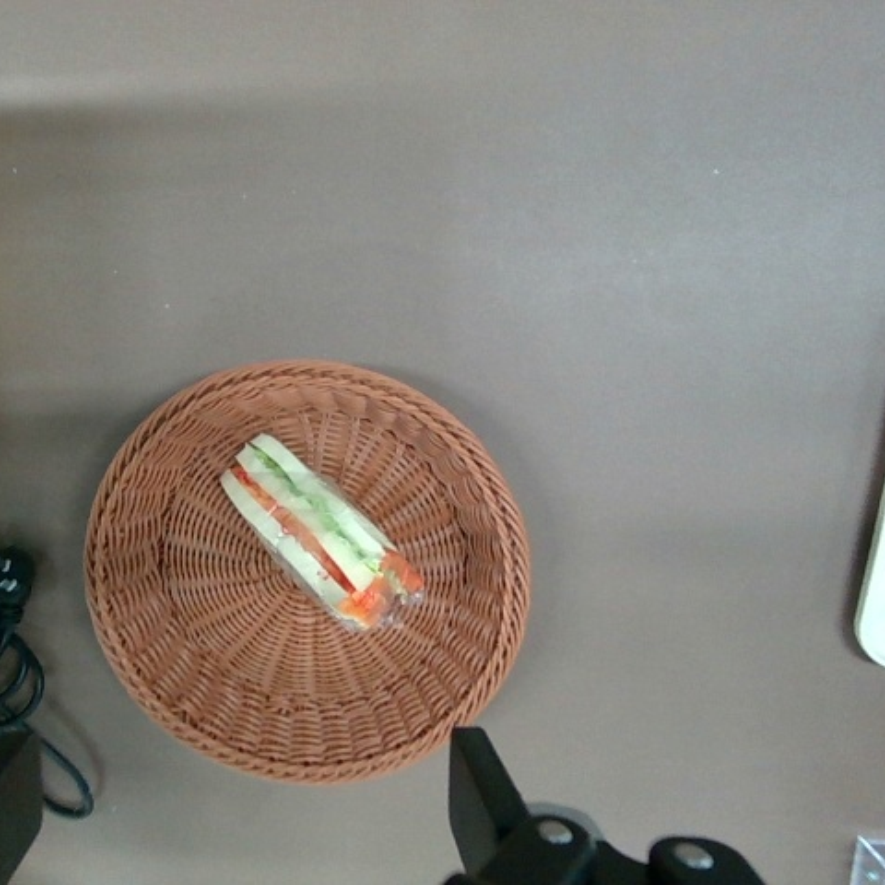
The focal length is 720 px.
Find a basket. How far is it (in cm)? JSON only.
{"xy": [216, 644], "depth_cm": 52.5}
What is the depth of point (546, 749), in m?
0.537
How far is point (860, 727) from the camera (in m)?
0.516
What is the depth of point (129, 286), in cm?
49.5
